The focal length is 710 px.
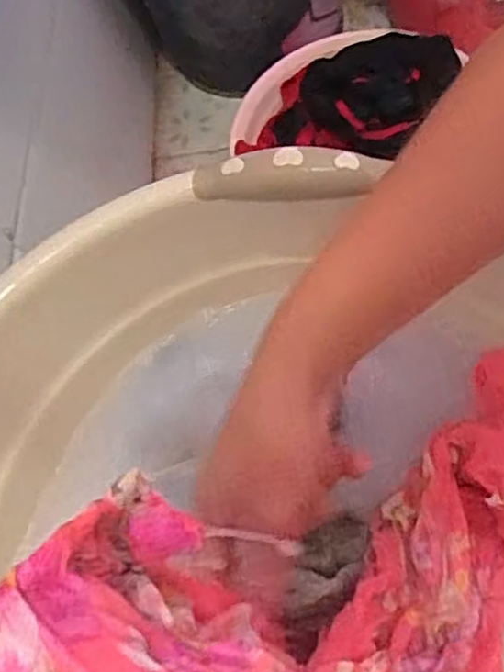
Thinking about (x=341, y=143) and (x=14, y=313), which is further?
(x=341, y=143)

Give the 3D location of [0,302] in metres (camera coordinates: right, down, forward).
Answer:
(-0.137, -0.021, 0.410)

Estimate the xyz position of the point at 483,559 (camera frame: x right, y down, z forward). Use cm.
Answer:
(13.0, 12.3, 40.4)

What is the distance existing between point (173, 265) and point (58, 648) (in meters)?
0.298

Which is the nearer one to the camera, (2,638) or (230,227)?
(2,638)

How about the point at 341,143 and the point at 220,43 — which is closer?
the point at 341,143

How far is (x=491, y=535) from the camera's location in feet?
1.336

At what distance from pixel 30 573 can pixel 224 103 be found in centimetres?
92.0

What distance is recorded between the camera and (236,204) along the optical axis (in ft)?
1.399

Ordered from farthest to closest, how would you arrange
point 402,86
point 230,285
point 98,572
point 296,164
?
point 402,86, point 230,285, point 296,164, point 98,572

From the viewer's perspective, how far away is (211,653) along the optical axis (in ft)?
0.676

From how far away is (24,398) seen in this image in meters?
0.454

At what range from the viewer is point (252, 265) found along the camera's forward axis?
475mm

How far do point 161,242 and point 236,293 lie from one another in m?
0.076

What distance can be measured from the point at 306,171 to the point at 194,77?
694 mm

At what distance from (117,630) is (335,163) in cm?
27.4

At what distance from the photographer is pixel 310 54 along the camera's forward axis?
2.889 ft

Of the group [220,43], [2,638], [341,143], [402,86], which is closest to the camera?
[2,638]

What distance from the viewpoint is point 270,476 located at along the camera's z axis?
1.025 feet

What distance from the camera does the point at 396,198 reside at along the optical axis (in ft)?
0.971

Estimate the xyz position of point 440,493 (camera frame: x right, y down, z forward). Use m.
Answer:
(0.107, 0.087, 0.405)

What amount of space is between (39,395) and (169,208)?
142 millimetres

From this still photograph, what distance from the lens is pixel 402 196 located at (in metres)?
0.295
